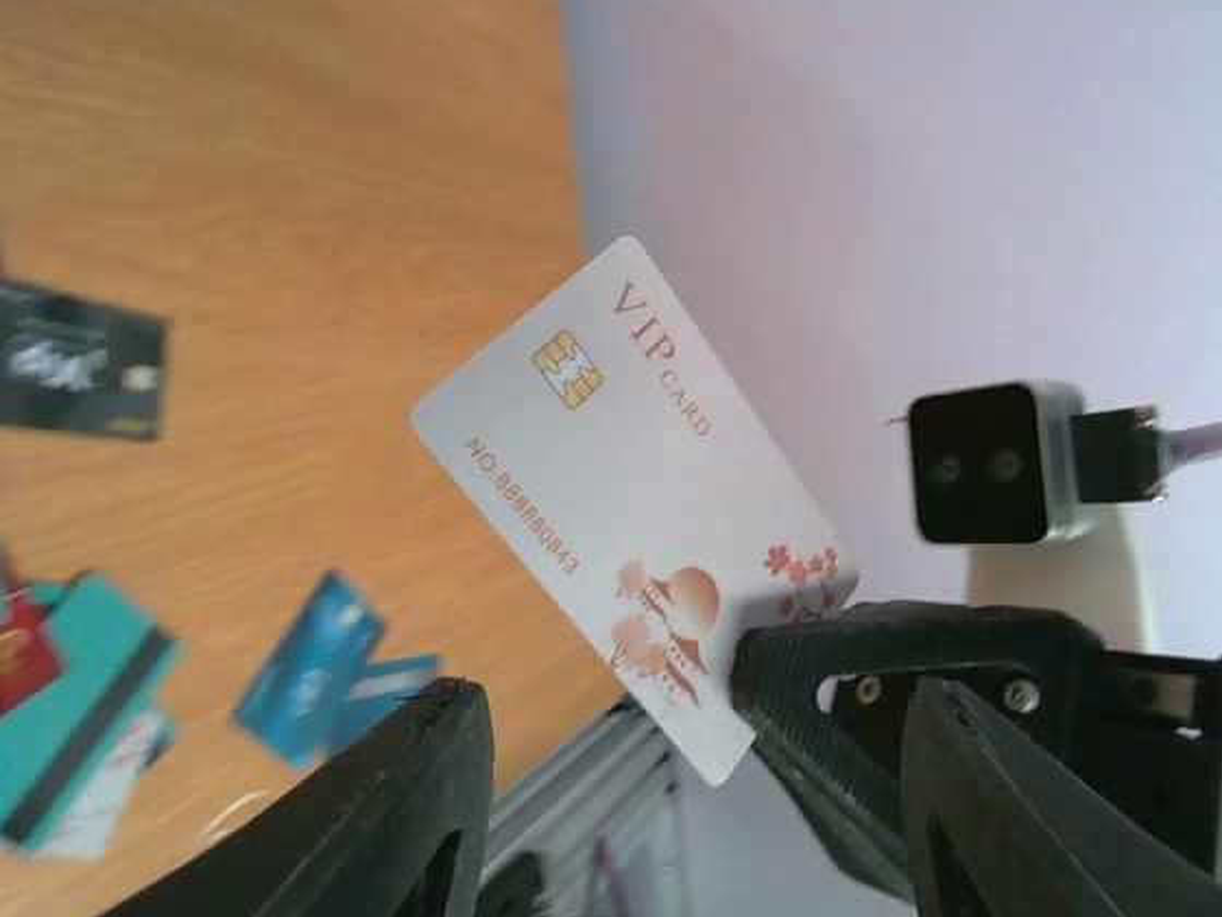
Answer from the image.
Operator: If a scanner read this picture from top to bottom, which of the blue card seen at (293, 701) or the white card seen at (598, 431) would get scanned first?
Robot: the white card
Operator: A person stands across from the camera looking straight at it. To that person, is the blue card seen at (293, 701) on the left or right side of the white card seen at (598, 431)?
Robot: right
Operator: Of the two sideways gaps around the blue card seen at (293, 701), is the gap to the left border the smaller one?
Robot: yes
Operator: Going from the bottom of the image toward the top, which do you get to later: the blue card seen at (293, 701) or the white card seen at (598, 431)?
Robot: the white card
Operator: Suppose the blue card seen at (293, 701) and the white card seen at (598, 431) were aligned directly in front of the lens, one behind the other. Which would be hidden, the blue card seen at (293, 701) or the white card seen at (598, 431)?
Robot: the blue card
